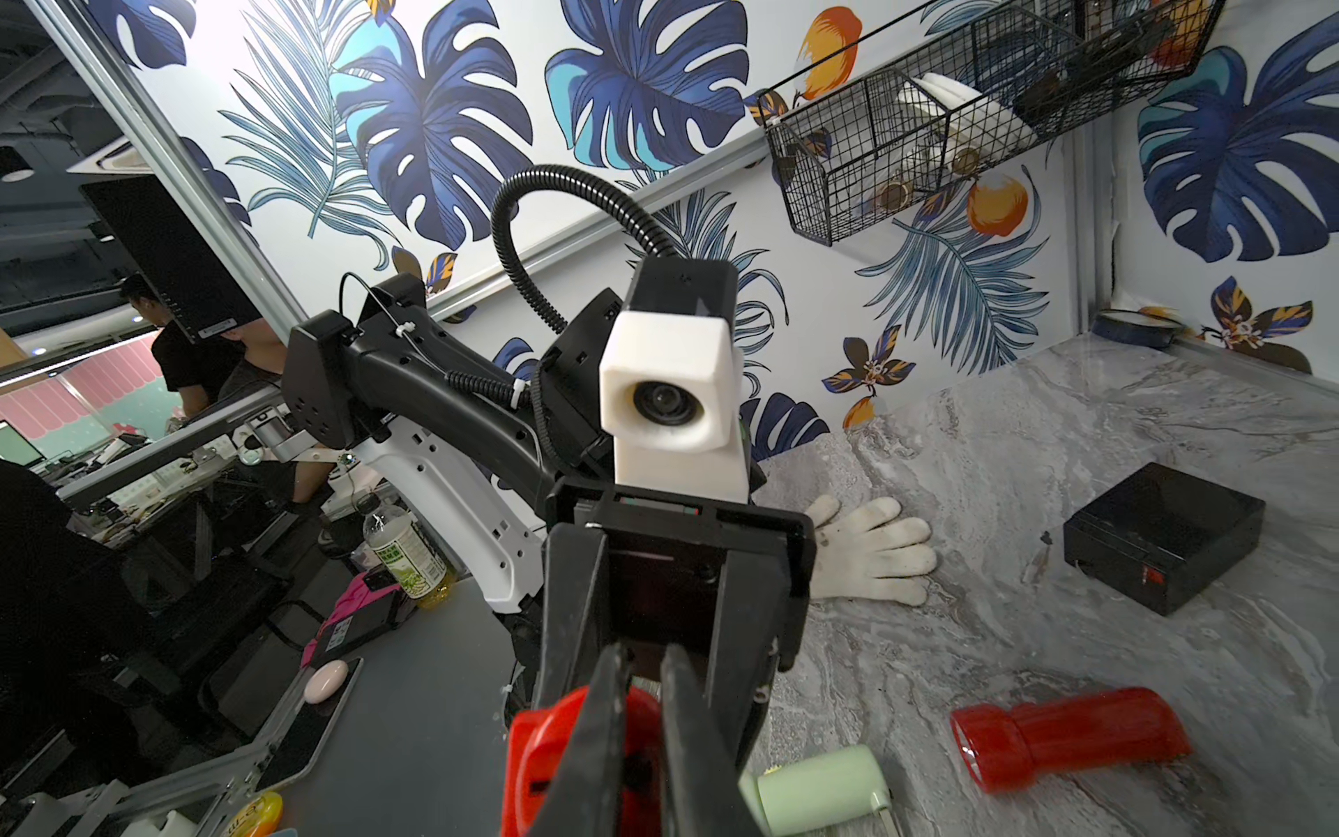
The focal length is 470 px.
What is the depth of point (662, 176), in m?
0.59
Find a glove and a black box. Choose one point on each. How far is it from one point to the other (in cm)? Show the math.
Glove: at (872, 562), depth ≈ 48.4 cm
Black box: at (1160, 536), depth ≈ 35.3 cm
Offset in the image plane ≈ 16.5 cm
Depth offset = 48.4 - 35.3 = 13.1 cm
Total distance = √(offset in the image plane² + depth offset²) = √(16.5² + 13.1²) = 21.1 cm
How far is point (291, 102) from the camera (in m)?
0.55
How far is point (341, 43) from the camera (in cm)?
52.7
